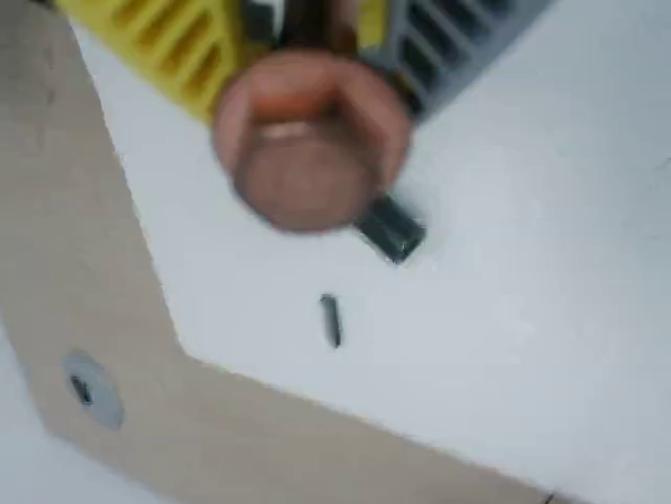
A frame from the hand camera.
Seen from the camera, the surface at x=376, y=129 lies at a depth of 9 centimetres.
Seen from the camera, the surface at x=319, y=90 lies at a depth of 8 centimetres.
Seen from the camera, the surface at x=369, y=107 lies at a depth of 9 centimetres.
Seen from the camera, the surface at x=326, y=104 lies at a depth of 9 centimetres.
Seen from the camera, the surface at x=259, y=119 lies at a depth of 8 centimetres.
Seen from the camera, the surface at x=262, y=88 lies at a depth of 8 centimetres.
